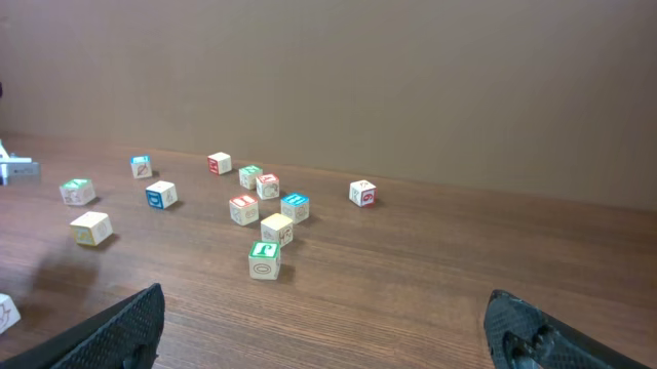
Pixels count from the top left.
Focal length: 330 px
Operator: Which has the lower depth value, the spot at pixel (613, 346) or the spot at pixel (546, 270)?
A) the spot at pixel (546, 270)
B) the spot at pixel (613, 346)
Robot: B
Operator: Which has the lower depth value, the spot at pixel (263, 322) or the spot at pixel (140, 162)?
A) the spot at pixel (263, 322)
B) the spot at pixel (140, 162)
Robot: A
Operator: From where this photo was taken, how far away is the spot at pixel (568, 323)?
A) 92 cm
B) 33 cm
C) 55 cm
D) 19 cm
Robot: B
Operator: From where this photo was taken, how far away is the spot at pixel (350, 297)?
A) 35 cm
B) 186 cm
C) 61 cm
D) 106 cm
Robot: A
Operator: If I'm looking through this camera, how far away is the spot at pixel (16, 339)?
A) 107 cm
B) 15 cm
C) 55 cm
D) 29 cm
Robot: D
